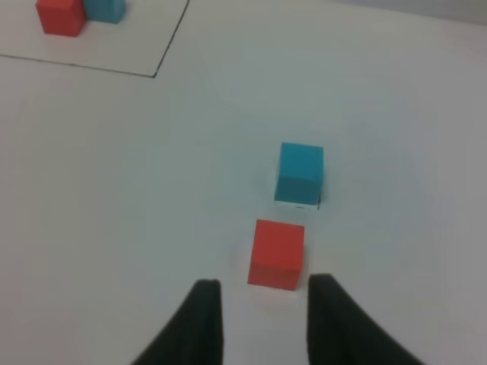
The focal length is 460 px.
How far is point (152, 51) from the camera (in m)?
0.553
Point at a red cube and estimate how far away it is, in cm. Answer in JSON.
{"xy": [276, 253], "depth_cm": 34.6}
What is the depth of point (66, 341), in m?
0.332
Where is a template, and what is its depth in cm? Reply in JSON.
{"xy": [62, 15], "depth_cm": 52.6}
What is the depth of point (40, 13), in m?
0.526
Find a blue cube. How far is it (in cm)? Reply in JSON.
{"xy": [300, 173], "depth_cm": 40.1}
